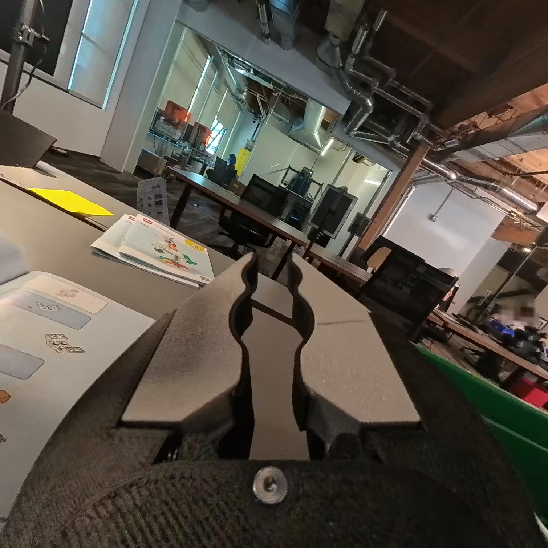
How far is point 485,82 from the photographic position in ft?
11.05

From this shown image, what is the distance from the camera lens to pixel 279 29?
160.62 inches

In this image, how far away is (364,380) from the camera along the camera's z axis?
0.237ft

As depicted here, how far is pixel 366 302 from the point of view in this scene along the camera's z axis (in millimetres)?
1997

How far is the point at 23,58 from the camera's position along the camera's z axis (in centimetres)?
60.6

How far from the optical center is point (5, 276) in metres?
0.21

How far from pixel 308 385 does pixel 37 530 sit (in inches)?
2.17

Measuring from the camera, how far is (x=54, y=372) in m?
0.17

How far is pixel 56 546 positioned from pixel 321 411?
5.2 cm

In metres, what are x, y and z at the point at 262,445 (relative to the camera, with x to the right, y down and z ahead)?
(-0.008, 0.118, 0.197)

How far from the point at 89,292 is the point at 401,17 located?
4.39 meters

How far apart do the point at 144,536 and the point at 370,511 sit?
0.04 metres

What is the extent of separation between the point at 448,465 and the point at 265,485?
0.04 meters

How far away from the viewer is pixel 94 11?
3.68 m

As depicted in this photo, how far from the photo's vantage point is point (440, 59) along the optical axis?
3.66 metres

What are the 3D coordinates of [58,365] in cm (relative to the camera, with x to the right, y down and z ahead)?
(-12.9, 5.5, 17.3)

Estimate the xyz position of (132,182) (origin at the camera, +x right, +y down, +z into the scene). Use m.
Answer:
(-2.228, -1.420, 4.651)

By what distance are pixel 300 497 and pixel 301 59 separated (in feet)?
18.03
